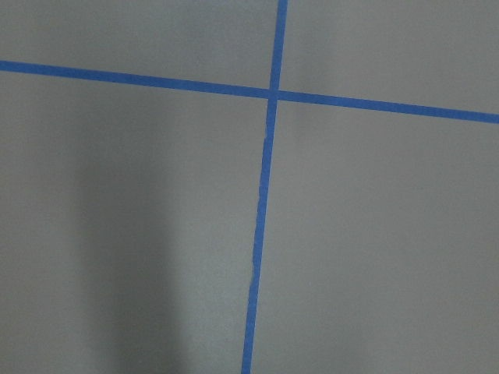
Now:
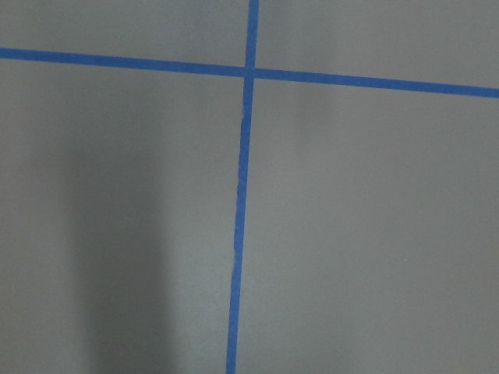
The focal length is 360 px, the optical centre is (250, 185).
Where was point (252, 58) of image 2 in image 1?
[276, 81]
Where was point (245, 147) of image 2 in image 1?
[267, 166]
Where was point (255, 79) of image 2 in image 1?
[278, 101]
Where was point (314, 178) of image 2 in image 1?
[331, 197]
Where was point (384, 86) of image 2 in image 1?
[401, 111]
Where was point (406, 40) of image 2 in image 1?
[424, 68]
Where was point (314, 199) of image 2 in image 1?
[330, 217]
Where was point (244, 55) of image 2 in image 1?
[268, 78]
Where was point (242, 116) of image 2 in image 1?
[265, 136]
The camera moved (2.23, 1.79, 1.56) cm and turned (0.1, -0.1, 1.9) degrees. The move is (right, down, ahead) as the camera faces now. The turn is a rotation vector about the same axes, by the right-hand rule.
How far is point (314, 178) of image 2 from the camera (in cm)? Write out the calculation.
Same point in image 1: (331, 197)
Lens distortion: small
Without the rotation = (331, 197) rotated by (-0.1, 0.1, -1.9) degrees = (332, 195)
Shift in x = 332 − 314 = 18 px
Pixels from centre = 332 − 250 = 82 px
Depth = (focal length × move right − pixels from centre × move ahead) ÷ shift = (360 × 2.23 − 82 × 1.56) ÷ 18 = (802.8 − 127.92) ÷ 18 = 674.88 ÷ 18 = 37.5 cm
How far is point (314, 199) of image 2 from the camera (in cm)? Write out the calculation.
Same point in image 1: (330, 217)
Lens distortion: small
Without the rotation = (330, 217) rotated by (-0.1, 0.1, -1.9) degrees = (332, 215)
Shift in x = 332 − 314 = 18 px
Pixels from centre = 332 − 250 = 82 px
Depth = (focal length × move right − pixels from centre × move ahead) ÷ shift = (360 × 2.23 − 82 × 1.56) ÷ 18 = (802.8 − 127.92) ÷ 18 = 674.88 ÷ 18 = 37.5 cm
